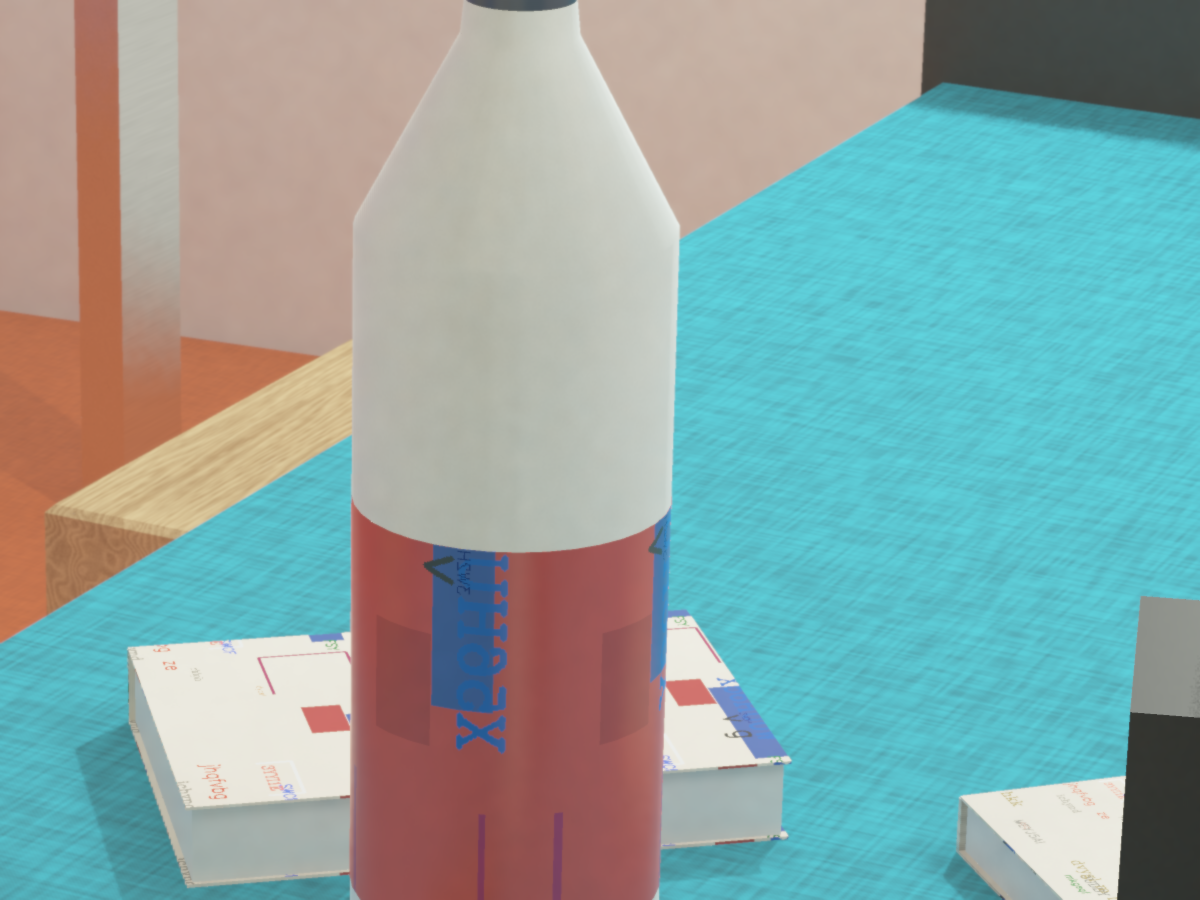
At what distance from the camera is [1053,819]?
1328 millimetres

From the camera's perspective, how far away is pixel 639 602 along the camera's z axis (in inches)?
46.35

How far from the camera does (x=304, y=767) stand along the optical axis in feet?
4.38

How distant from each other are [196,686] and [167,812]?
0.160ft

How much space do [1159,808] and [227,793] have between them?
0.61 meters

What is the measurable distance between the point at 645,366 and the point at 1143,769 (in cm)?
42.5

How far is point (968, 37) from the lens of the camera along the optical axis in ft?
7.28

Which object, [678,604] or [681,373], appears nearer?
[678,604]

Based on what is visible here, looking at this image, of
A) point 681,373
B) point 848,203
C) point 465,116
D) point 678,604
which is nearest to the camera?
point 465,116

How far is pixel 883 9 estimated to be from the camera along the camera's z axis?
361.0 centimetres

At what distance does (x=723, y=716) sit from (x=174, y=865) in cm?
18.2

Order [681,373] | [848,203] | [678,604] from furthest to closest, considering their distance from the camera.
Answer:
[848,203]
[681,373]
[678,604]

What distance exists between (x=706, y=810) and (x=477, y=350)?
0.26 metres

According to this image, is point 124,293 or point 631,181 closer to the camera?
point 631,181

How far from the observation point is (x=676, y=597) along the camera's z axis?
1.55 m

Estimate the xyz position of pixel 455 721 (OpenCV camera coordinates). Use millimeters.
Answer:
(-39, 73, 1172)

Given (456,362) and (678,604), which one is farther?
(678,604)

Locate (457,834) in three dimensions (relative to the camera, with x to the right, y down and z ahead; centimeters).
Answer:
(-3.9, 10.5, 118.3)

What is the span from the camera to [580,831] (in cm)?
118.6

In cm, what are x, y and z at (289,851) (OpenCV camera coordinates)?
(-9.4, 12.2, 131.8)

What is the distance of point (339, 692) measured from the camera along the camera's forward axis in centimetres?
139.0

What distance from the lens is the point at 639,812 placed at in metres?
1.20

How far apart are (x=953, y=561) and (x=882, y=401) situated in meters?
0.18
